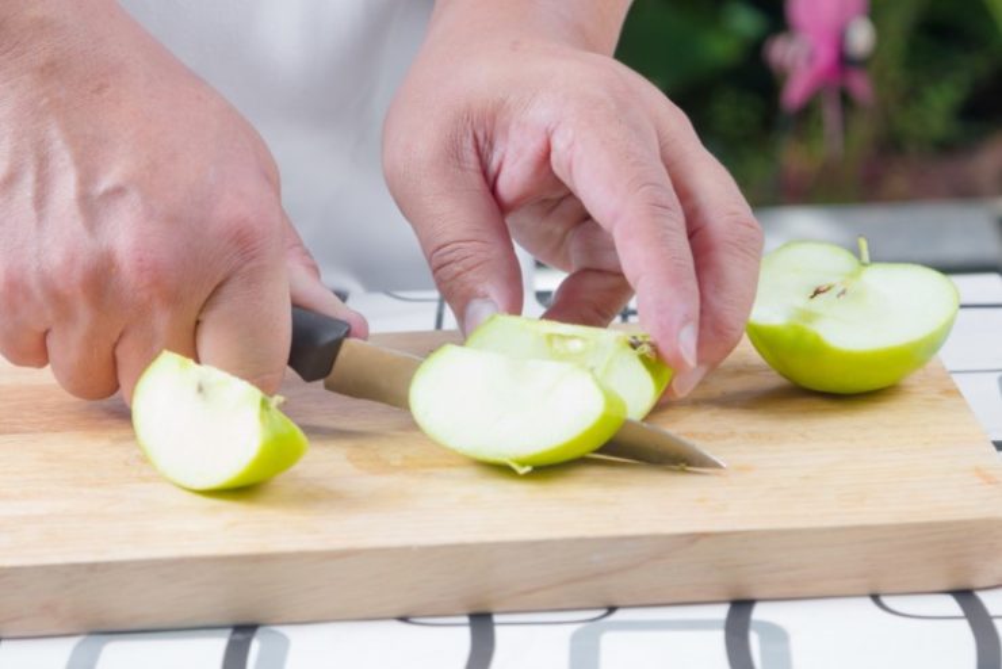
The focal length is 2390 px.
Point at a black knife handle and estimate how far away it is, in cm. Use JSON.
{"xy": [316, 343], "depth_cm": 82.4}
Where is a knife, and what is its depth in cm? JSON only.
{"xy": [398, 371], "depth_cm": 83.0}
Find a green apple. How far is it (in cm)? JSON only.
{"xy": [512, 406], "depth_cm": 78.2}
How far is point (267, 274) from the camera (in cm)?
78.8
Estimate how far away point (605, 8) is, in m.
0.932
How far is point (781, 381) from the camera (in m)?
0.862
